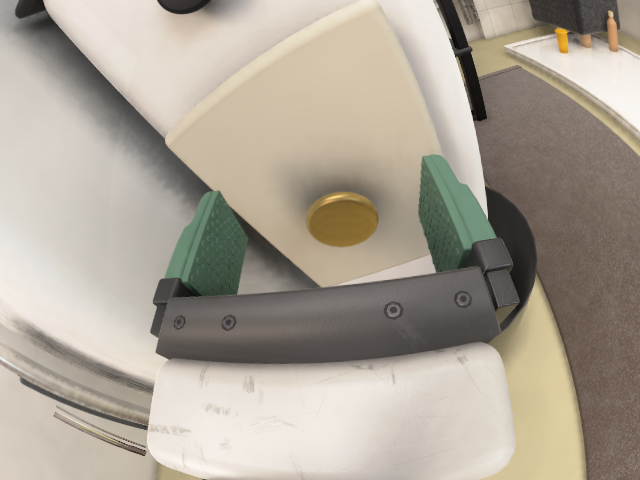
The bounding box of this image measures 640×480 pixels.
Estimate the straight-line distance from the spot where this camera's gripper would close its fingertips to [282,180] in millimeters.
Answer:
61

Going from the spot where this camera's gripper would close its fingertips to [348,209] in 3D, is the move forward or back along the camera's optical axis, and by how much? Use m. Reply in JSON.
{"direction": "forward", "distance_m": 0.033}

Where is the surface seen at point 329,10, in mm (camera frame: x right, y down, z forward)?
(6, -147, 129)

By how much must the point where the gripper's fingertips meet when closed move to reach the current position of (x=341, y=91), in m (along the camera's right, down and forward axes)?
(0.010, -0.062, 0.002)

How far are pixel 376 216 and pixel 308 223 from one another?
1.72 inches

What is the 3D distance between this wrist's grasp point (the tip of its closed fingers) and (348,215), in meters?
0.04

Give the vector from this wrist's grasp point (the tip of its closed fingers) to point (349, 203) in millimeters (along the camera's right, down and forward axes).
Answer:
(16, -3, 29)

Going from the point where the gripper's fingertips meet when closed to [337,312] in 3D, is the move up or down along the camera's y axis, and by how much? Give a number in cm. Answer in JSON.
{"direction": "down", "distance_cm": 3.7}

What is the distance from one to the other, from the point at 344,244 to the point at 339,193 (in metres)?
0.04

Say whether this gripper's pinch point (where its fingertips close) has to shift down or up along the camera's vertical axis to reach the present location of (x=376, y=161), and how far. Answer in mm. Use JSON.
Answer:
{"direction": "up", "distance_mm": 32}

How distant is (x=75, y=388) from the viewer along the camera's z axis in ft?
0.65

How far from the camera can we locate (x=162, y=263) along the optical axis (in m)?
0.21

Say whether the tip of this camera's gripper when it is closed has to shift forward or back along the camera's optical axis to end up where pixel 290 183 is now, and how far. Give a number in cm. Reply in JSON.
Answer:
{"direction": "forward", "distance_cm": 5.2}

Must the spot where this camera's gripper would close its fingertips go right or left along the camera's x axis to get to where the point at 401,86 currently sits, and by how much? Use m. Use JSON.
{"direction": "right", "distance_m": 0.043}

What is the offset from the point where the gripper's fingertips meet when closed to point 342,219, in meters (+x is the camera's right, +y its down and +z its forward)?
(0.012, 0.006, 0.039)

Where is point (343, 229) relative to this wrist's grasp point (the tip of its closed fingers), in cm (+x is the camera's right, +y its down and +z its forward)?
(1.4, 1.2, 4.6)

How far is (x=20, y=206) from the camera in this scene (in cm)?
10.0

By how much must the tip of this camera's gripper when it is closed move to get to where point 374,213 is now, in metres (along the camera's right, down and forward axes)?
(0.032, 0.003, 0.036)

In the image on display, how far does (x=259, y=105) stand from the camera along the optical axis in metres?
0.14

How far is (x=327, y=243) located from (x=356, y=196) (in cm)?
4.4
